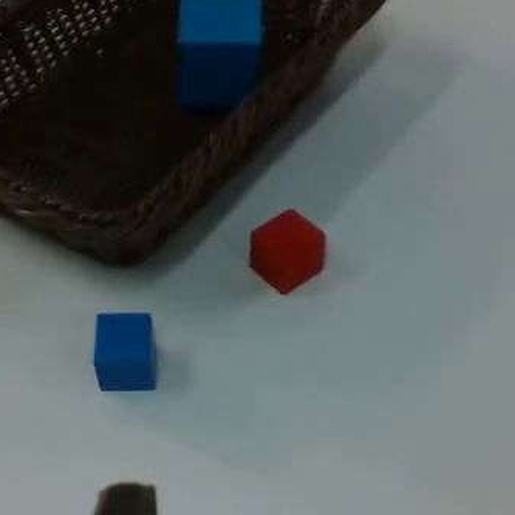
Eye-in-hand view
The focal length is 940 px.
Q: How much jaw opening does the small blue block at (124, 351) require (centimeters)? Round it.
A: The small blue block at (124, 351): about 3 centimeters.
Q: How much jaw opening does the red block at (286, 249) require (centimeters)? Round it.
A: The red block at (286, 249): about 4 centimeters.
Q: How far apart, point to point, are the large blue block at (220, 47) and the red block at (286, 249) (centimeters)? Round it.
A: I get 14 centimeters.
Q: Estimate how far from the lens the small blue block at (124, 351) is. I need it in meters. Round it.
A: Its depth is about 0.46 meters.
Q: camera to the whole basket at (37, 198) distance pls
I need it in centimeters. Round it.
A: It's 49 centimeters away.
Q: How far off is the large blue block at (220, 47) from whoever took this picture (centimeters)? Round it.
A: I'd estimate 56 centimeters.
